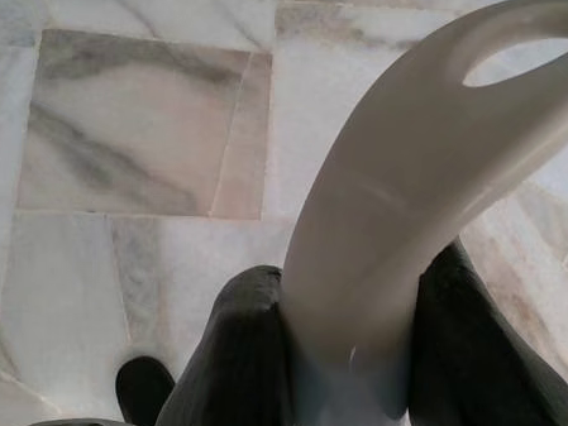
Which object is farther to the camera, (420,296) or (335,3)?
(335,3)

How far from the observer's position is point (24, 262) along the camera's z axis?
0.658 meters

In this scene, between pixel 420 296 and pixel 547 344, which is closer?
pixel 420 296

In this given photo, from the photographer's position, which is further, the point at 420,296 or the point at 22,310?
the point at 22,310

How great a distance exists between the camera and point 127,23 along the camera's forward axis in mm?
737

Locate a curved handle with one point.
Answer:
(440,153)

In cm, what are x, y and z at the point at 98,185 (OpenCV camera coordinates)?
(-25.1, -3.7, 68.6)

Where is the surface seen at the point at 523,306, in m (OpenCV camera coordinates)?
(0.345, 0.136, 0.737)

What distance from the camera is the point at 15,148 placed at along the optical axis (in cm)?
68.7

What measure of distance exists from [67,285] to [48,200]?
0.117 m

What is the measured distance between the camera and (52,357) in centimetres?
63.8

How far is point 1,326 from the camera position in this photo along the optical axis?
640 mm

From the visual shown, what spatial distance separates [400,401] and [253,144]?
65.8 cm

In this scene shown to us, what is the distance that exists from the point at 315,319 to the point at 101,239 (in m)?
0.654

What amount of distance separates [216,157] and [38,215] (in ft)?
0.818

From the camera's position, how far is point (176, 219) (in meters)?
0.689

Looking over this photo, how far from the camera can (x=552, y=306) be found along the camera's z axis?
74.2 centimetres

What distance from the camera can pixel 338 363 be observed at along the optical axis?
0.229 ft
